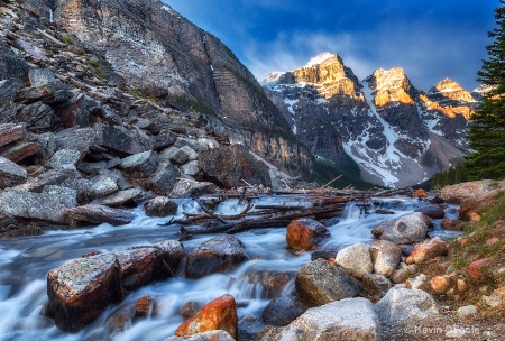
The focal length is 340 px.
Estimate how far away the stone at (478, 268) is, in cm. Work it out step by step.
Opposite edges: (490, 257), (472, 277)
Physical span ≈ 34.9 cm
Span in pixels = √((490 - 472)² + (277 - 257)²) = 27 px
Distance from the camera = focal length × physical span / span in pixels = 340 × 34.9 / 27 = 439.5 cm
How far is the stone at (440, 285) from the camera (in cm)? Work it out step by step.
Opposite edges: (429, 283), (449, 283)
Physical span ≈ 28.1 cm
Span in pixels = 449 - 429 = 20 px
Distance from the camera = focal length × physical span / span in pixels = 340 × 28.1 / 20 = 477.7 cm
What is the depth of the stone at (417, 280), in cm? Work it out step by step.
Opposite edges: (406, 287), (427, 278)
Physical span ≈ 34.8 cm
Span in pixels = √((427 - 406)² + (287 - 278)²) = 23 px
Distance from the camera = focal length × physical span / span in pixels = 340 × 34.8 / 23 = 514.4 cm
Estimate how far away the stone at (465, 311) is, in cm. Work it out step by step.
Opposite edges: (456, 313), (478, 309)
Physical span ≈ 25.4 cm
Span in pixels = √((478 - 456)² + (313 - 309)²) = 22 px
Distance from the camera = focal length × physical span / span in pixels = 340 × 25.4 / 22 = 392.5 cm
